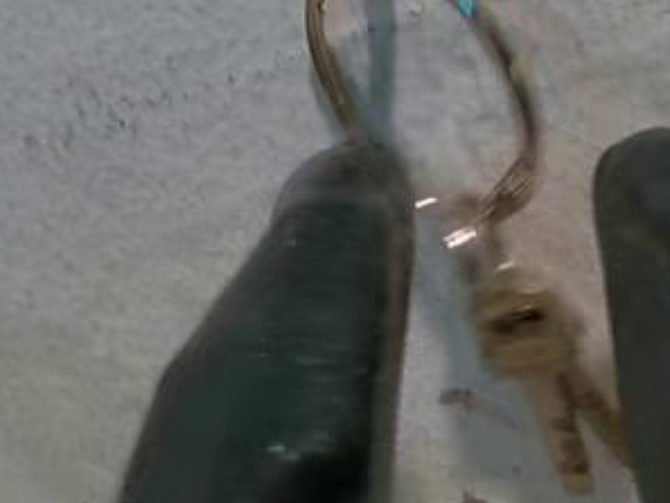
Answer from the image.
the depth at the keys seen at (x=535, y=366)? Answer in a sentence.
I'd estimate 135 millimeters.
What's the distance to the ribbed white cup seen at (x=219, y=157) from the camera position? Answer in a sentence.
There isn't a ribbed white cup in this view.
